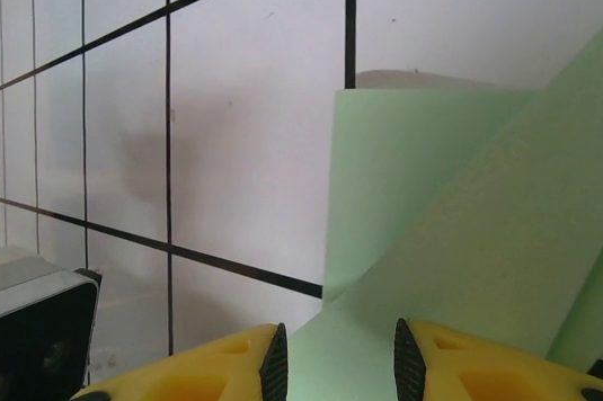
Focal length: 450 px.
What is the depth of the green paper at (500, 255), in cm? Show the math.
True size ≈ 3.4 cm
Endpoints: (439, 194), (563, 318)
Apparent size = √((563 − 439)² + (318 − 194)²) = 175 px
Distance = focal length × true size / apparent size = 450 × 3.4 / 175 = 8.7 cm
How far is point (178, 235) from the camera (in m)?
0.183
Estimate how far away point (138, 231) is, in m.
0.209
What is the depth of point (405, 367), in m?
0.088
